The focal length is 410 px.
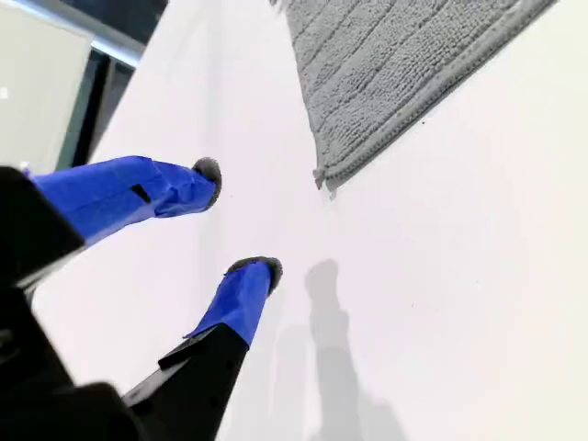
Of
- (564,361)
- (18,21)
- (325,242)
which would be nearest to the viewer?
(564,361)

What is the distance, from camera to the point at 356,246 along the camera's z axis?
0.498ft

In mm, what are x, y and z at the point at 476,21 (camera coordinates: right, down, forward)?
(57, -63, 132)

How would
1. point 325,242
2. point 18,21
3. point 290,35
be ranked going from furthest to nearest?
point 18,21
point 290,35
point 325,242

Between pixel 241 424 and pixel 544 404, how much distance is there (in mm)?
132

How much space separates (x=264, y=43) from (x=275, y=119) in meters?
0.06

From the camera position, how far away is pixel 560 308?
0.09 m

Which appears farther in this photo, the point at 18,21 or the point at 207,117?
the point at 18,21

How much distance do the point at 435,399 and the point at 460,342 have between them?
0.056 ft

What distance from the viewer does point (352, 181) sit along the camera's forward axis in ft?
0.53

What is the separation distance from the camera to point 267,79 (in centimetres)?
24.0

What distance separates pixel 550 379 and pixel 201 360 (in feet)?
0.25

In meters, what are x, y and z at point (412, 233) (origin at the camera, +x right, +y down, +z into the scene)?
(0.037, 0.004, 0.133)

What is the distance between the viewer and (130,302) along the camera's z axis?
0.33 meters

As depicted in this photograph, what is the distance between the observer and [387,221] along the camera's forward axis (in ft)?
0.47

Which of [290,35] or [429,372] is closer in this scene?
[429,372]

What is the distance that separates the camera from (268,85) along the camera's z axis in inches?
9.39

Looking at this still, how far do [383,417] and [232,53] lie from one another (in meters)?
0.25

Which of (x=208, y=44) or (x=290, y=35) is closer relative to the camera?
(x=290, y=35)

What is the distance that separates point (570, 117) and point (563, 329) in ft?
0.17

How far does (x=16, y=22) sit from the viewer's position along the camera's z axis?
1.46m

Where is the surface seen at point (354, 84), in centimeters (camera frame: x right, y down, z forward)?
(2.3, -5.6, 17.2)

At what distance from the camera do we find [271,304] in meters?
0.18
